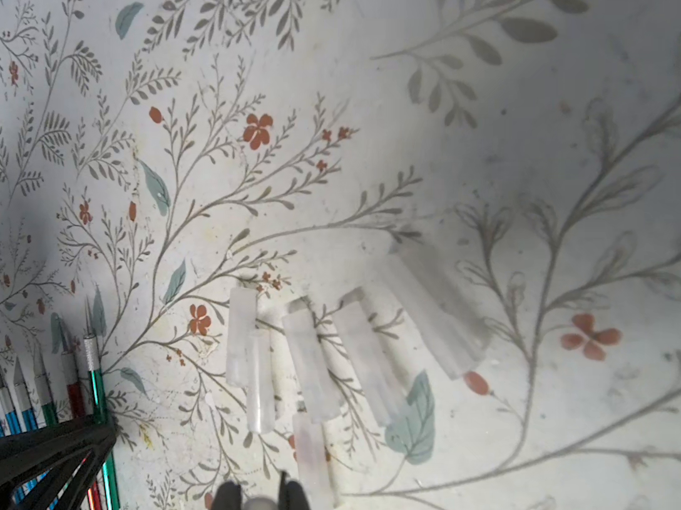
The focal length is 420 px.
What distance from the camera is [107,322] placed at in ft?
0.774

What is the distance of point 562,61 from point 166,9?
15.9cm

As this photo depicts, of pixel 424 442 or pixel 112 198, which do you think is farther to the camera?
pixel 112 198

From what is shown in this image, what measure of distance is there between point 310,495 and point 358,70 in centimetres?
14.9

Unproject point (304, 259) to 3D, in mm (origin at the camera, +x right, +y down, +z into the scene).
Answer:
(-16, 2, 166)

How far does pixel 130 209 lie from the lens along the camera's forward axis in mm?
212

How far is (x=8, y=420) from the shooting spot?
313mm

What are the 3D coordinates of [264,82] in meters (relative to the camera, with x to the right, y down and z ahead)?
(-0.031, -0.063, 0.165)

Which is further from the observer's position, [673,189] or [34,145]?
[34,145]

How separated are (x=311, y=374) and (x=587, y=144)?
109 millimetres

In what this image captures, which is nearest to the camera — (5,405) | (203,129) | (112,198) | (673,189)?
(673,189)

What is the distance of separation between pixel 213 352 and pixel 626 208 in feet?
0.534

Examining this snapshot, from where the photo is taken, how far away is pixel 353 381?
6.43 inches

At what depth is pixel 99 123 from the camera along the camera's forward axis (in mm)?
216

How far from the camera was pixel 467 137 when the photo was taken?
0.135 meters

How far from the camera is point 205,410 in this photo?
0.670 feet

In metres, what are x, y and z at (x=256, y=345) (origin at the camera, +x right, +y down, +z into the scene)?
(-0.037, 0.036, 0.176)

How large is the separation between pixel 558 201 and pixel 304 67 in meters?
0.092

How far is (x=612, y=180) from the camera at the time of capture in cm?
12.2

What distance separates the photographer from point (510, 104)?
5.10 inches

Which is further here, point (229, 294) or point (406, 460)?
point (229, 294)

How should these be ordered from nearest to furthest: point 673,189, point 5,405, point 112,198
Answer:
point 673,189 < point 112,198 < point 5,405

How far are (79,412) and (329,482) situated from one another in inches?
7.60
